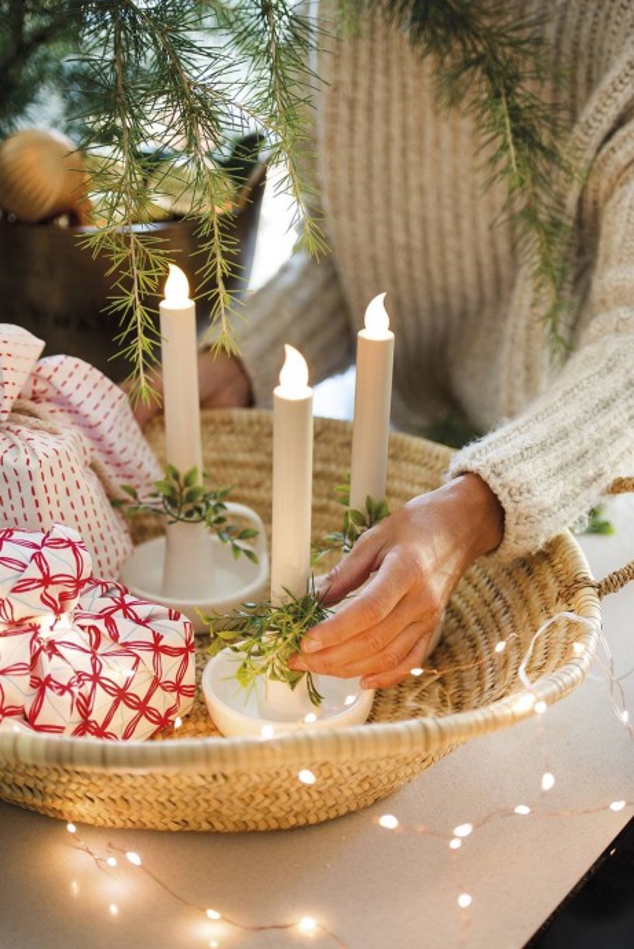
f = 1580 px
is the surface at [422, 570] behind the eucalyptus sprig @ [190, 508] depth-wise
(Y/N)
N.
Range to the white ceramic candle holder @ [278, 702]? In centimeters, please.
Approx. 100.3 centimeters.
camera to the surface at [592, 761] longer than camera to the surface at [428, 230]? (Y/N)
N.
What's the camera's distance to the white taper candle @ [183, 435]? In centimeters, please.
Approx. 113.7 centimeters.
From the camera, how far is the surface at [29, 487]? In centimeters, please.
Approx. 102.2 centimeters.
